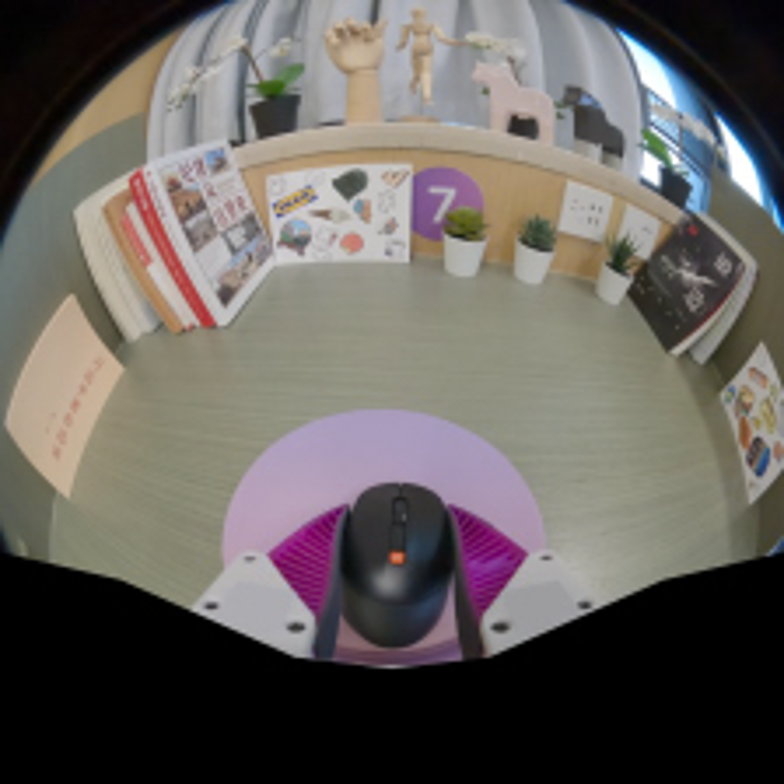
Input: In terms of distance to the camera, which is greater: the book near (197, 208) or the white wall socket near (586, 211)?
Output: white wall socket
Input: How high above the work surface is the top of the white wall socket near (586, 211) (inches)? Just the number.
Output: 6.1
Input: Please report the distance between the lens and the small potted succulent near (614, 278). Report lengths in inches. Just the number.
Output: 13.7
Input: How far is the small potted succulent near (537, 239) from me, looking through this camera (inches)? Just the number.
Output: 13.8
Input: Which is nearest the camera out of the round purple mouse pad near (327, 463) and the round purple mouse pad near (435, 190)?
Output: round purple mouse pad near (327, 463)
